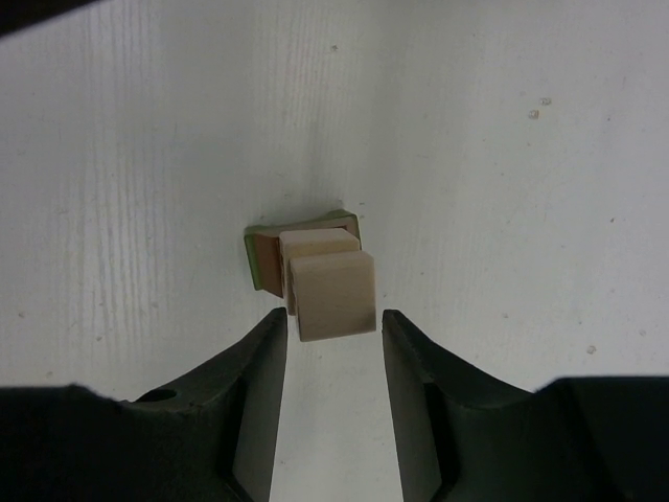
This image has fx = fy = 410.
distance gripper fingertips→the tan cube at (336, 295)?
0.4 cm
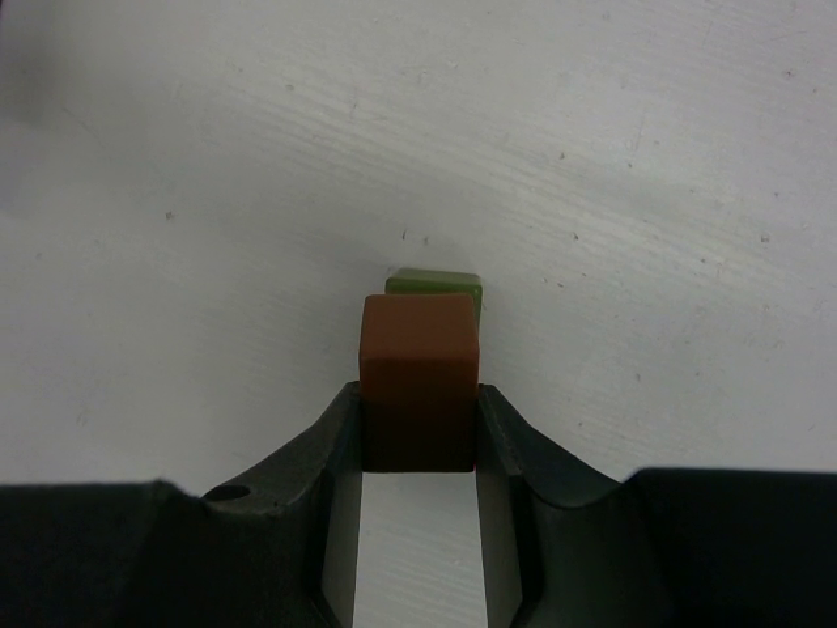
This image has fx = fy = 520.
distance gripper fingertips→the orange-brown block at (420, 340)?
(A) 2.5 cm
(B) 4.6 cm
A
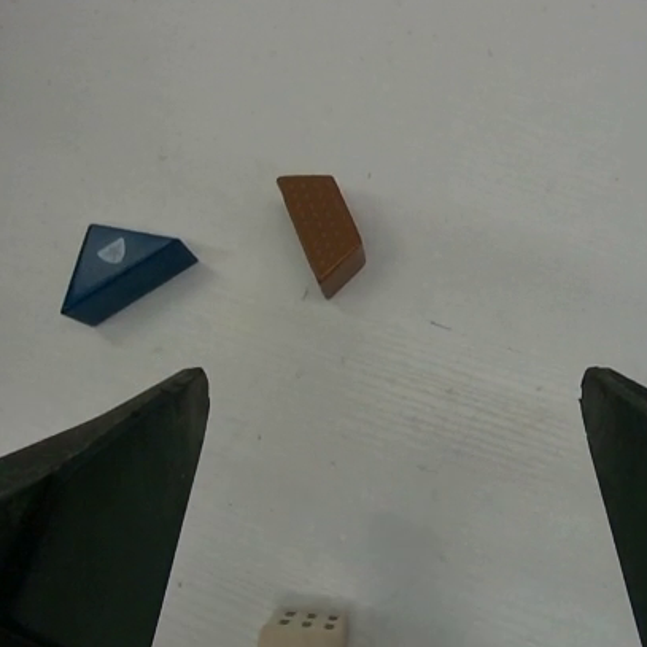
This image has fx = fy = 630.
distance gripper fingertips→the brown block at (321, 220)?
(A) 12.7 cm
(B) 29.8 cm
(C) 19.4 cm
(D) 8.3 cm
A
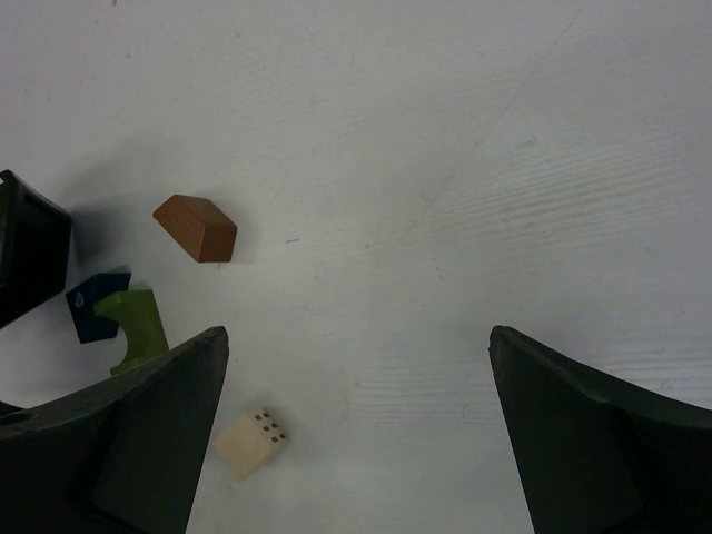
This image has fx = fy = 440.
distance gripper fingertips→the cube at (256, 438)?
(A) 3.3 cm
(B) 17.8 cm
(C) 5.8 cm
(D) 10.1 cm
B
